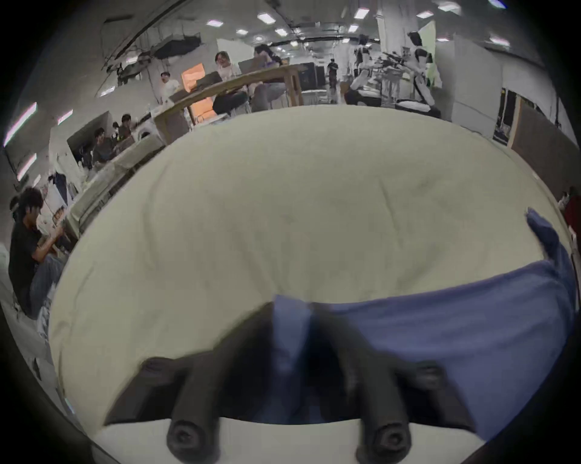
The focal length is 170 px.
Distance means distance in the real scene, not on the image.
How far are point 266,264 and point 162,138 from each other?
2402 millimetres

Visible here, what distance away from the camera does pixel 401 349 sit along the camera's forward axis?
0.253 ft

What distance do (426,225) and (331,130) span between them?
1.018ft

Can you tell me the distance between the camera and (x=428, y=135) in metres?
0.310

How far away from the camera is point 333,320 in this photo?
8.2cm

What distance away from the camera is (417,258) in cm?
12.1

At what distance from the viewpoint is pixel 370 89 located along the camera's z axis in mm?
2393

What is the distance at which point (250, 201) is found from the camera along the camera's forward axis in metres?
0.202

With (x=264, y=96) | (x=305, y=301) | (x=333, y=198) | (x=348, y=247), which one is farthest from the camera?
(x=264, y=96)

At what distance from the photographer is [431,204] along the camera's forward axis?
0.513ft

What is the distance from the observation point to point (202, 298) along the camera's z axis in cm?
12.8

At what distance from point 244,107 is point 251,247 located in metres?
2.724

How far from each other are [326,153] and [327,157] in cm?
1.9

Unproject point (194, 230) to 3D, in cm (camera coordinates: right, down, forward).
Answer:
(-11.6, -0.3, 18.6)

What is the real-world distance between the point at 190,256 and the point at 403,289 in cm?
19.8

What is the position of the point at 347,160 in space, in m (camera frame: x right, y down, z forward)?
(0.085, -0.108, 0.237)

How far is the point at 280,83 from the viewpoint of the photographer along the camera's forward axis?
1.736 meters

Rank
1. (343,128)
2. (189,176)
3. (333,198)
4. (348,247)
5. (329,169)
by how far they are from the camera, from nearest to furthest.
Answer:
(348,247) → (333,198) → (329,169) → (189,176) → (343,128)

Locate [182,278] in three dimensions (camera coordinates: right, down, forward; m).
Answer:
(-0.107, 0.045, 0.144)

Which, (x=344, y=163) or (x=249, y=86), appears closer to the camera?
(x=344, y=163)

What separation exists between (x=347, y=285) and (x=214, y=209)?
0.588 feet

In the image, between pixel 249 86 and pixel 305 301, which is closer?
pixel 305 301

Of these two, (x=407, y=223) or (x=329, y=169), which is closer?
(x=407, y=223)
